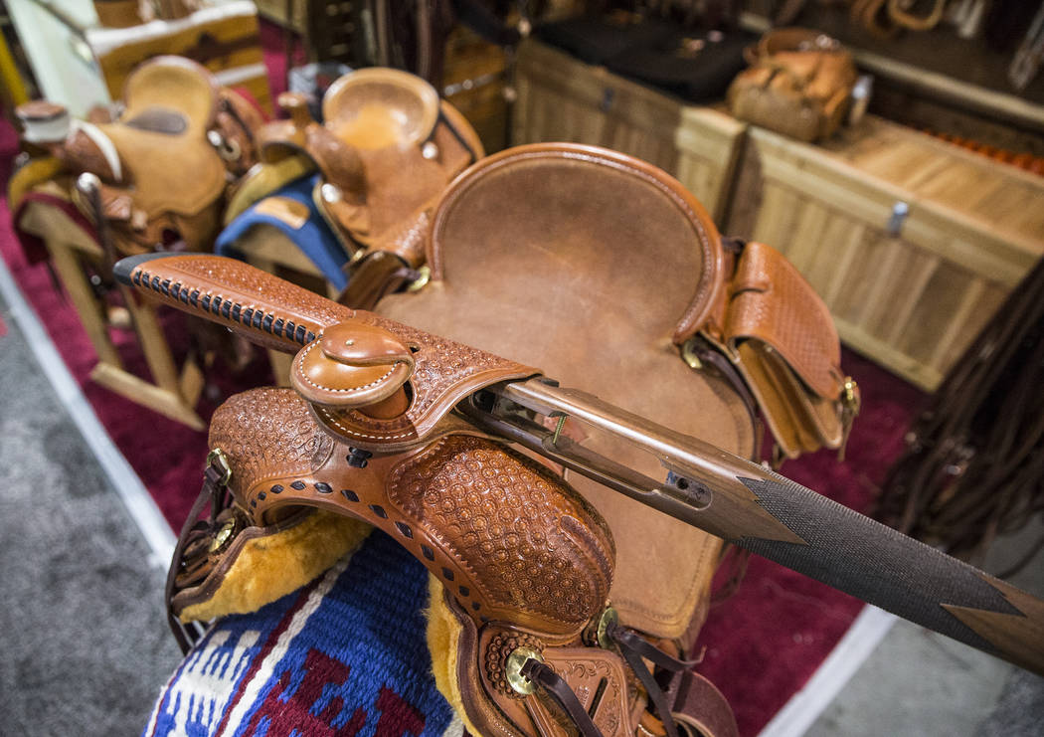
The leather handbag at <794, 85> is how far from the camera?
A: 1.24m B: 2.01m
B
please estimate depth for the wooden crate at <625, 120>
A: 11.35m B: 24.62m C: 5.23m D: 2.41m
D
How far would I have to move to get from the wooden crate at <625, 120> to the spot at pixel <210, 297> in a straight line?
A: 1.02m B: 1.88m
B
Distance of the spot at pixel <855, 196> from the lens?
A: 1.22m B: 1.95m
B
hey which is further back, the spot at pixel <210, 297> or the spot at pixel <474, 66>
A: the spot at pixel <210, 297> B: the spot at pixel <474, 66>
B
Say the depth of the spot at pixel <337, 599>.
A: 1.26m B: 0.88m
B
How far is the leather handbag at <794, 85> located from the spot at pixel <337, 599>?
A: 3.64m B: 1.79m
B
